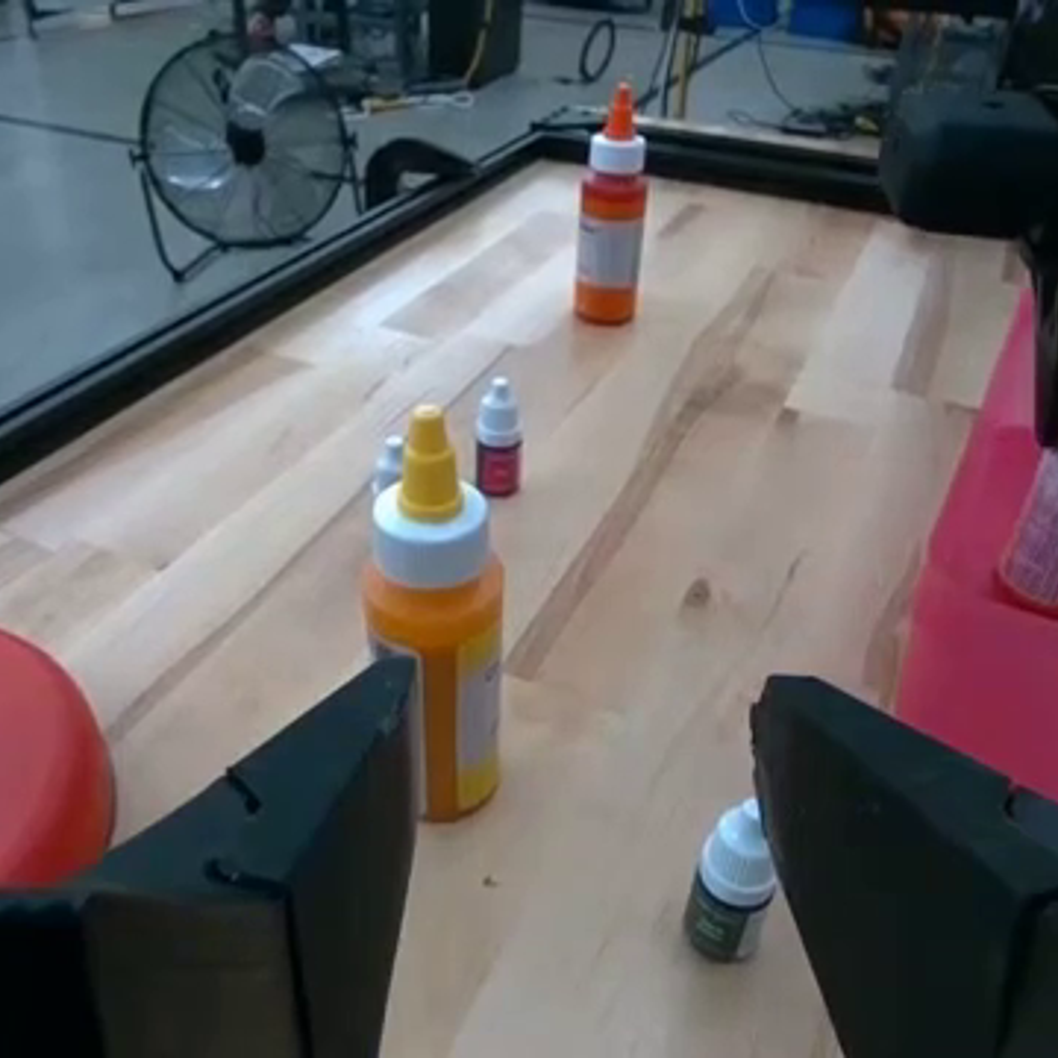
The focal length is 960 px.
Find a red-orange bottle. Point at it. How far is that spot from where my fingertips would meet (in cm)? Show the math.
Where the fingertips would meet: pixel (599, 704), depth: about 11.0 cm
Red-orange bottle: pixel (615, 151), depth: about 47.9 cm
Ahead = object depth - fingertip depth = 47.9 - 11.0 = 36.9 cm
Right of the fingertips: about 4.3 cm
Down from the fingertips: about -21.4 cm
Straight-line distance = sqrt(ahead^2 + right^2 + down^2) = sqrt(36.9^2 + 4.3^2 + (-21.4)^2) = 42.9 cm
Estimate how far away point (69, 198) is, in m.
2.405
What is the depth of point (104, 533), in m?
0.374
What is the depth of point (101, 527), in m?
0.377
